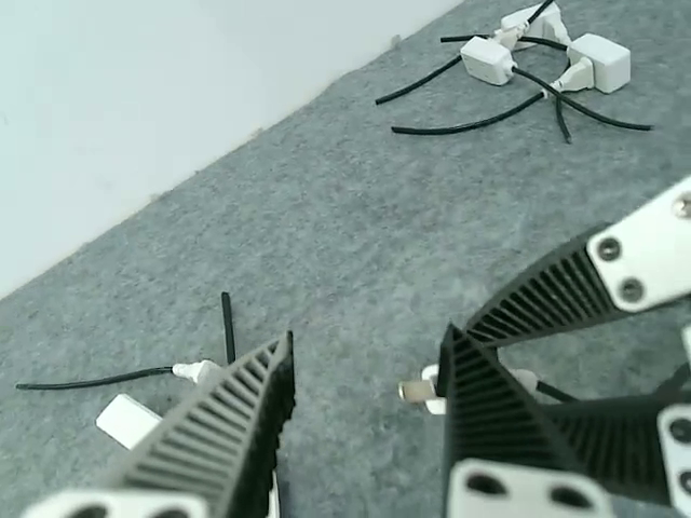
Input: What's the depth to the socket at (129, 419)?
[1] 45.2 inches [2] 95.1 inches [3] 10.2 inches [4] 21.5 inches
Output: 3
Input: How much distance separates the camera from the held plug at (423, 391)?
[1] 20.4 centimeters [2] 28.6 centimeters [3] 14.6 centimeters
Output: 3
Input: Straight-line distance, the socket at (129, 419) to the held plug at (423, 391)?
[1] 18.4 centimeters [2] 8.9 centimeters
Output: 1
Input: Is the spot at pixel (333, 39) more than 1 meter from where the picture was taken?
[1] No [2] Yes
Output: 1
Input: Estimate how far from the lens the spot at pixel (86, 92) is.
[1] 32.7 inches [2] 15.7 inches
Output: 2
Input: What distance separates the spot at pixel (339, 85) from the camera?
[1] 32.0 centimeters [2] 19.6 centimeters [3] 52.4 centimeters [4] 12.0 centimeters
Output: 3
